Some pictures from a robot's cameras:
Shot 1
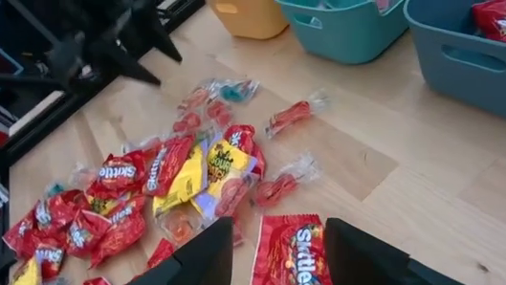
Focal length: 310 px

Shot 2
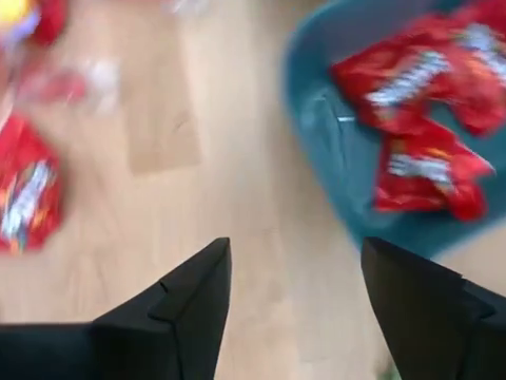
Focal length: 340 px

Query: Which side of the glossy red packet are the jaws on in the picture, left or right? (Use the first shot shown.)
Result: right
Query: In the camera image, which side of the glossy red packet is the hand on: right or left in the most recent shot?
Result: left
